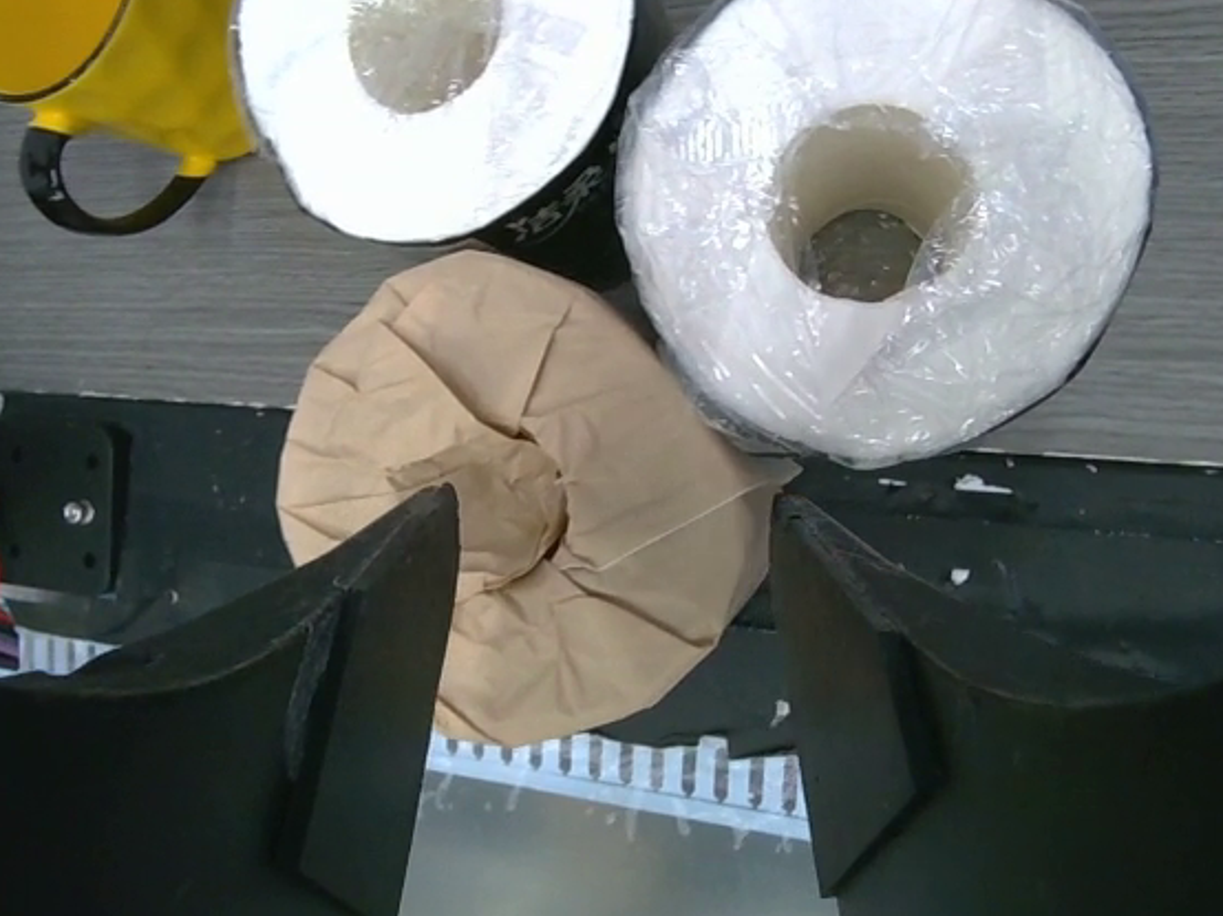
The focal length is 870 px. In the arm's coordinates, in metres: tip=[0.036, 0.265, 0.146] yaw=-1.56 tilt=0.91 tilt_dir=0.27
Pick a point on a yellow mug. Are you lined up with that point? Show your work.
Yellow mug: at (78, 7)
Going straight down, the gripper lands at: (653, 509)
Offset right in the image ~ -0.230 m
Offset up in the image ~ 0.160 m
Image right, in the arm's axes = (cos(yaw), sin(yaw)) = (cos(-1.56), sin(-1.56)) = (0.011, -1.000)
Image up, in the arm's axes = (-sin(yaw), cos(yaw)) = (1.000, 0.011)
Move = offset right * image right + offset up * image up = -0.230 * (0.011, -1.000) + 0.160 * (1.000, 0.011) = (0.157, 0.232) m
New position = tip + move = (0.036, 0.265) + (0.157, 0.232) = (0.193, 0.497) m
Distance to move = sqrt(0.157**2 + 0.232**2) = 0.280 m
Lined up (within 0.02 m)? 0.280 >= 0.02, so no
